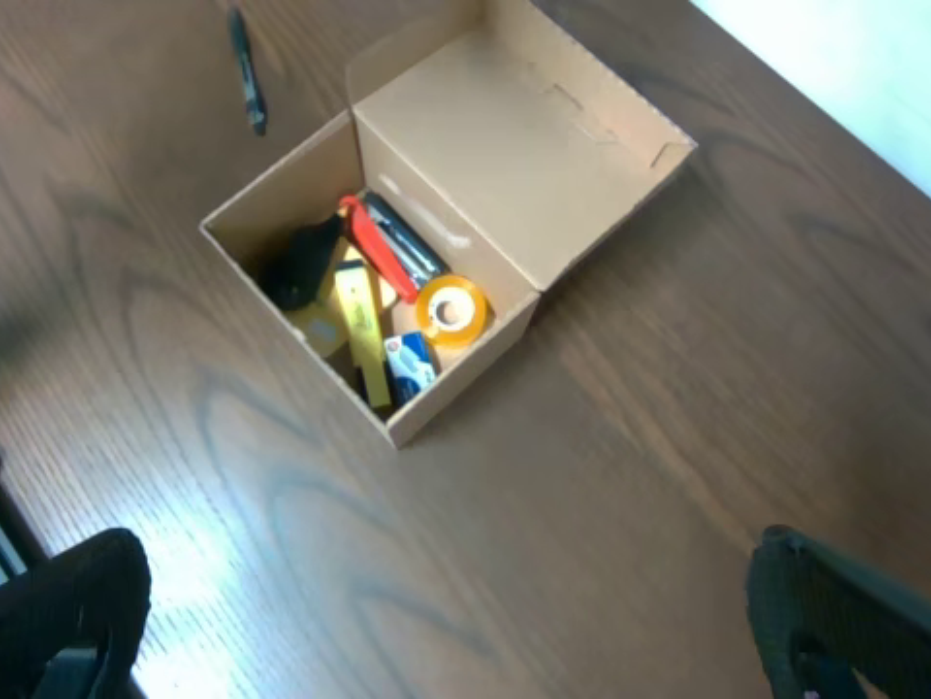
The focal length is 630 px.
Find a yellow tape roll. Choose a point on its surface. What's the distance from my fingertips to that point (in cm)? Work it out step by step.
Where the fingertips would meet: at (436, 577), depth ≈ 9.5 cm
Yellow tape roll: at (450, 309), depth ≈ 49.9 cm
Forward = object depth - fingertip depth = 49.9 - 9.5 = 40.4 cm
Right of the fingertips ≈ 1.0 cm
Down from the fingertips ≈ -6.4 cm
Total distance = √(forward² + right² + down²) = √(40.4² + 1.0² + (-6.4)²) = 40.9 cm
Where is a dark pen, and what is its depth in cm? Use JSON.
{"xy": [256, 113], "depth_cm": 55.4}
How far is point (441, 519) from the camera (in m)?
0.466
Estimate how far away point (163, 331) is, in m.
0.506
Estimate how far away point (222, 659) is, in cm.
43.8
